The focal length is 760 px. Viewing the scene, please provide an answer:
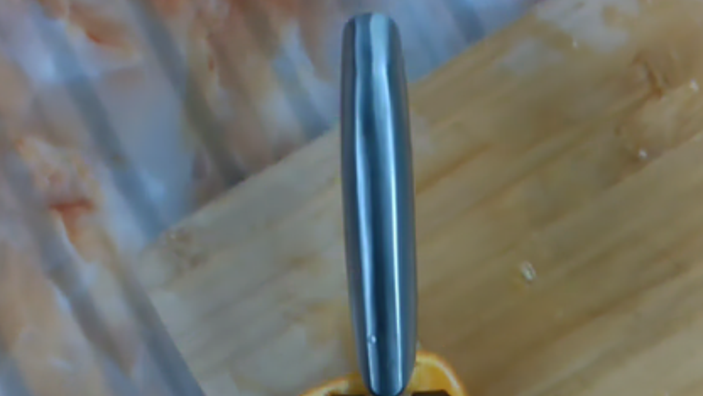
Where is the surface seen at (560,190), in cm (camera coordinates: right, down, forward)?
(8.4, -0.3, 30.3)

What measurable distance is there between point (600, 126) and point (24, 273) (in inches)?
9.76

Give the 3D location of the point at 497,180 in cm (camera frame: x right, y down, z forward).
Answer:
(5.9, -0.7, 30.6)

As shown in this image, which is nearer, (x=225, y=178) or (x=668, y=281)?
(x=668, y=281)

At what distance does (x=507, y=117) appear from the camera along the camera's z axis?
0.307m

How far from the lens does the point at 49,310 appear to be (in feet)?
1.083

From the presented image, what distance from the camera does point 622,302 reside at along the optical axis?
0.298 m

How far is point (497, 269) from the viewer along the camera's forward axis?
30.3cm

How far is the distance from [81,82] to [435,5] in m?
0.156

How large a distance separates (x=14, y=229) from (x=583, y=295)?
0.785 ft

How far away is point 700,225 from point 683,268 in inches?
0.72

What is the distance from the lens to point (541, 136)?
306 mm

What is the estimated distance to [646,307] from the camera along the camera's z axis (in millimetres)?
297

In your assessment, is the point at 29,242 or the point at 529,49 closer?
the point at 529,49

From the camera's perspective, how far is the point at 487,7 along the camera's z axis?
328 mm

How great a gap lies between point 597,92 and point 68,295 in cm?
23.6

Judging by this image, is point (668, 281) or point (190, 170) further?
point (190, 170)

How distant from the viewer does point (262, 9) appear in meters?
0.335

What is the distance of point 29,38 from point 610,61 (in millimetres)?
247

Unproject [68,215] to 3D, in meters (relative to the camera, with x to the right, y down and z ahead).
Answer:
(-0.120, 0.008, 0.333)

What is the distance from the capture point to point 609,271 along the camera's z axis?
299 mm
